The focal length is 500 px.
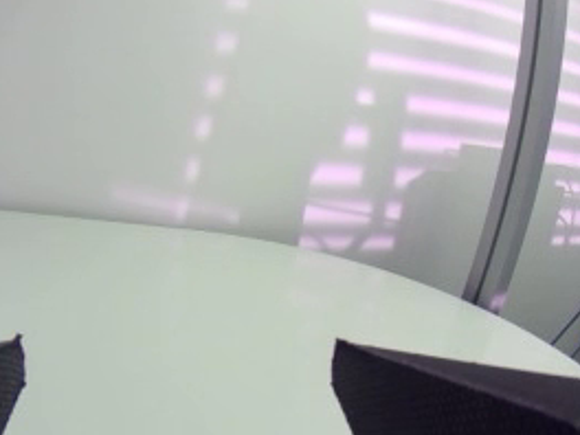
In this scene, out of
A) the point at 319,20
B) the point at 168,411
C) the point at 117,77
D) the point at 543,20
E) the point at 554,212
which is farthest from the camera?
the point at 554,212

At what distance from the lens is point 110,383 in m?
0.37

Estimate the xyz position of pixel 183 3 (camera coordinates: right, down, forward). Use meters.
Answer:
(-0.152, -0.332, 0.709)

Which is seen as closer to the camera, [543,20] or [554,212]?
[543,20]

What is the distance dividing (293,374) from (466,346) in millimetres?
253

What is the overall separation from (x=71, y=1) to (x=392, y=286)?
2.121 feet

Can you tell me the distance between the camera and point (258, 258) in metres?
0.73

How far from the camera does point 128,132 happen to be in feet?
2.43

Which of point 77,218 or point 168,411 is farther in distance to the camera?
point 77,218

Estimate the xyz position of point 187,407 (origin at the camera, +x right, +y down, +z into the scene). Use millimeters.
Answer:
(-75, 149, 365)

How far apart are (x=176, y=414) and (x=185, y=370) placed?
63 millimetres

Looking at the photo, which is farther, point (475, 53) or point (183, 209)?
point (475, 53)

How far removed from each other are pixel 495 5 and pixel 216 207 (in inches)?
26.40

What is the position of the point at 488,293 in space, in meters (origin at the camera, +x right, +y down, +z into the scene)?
(0.310, 0.112, 0.723)

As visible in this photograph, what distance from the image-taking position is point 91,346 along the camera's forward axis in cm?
41.2

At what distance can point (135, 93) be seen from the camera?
0.73 m

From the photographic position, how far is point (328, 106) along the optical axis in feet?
2.70

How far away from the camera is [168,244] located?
70.4 centimetres

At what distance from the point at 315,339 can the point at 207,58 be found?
0.46m

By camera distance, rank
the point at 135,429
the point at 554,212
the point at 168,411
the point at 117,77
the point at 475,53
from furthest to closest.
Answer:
the point at 554,212, the point at 475,53, the point at 117,77, the point at 168,411, the point at 135,429

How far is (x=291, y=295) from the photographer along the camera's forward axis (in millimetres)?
625

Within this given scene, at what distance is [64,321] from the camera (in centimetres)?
43.9

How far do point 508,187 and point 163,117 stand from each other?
0.54 metres
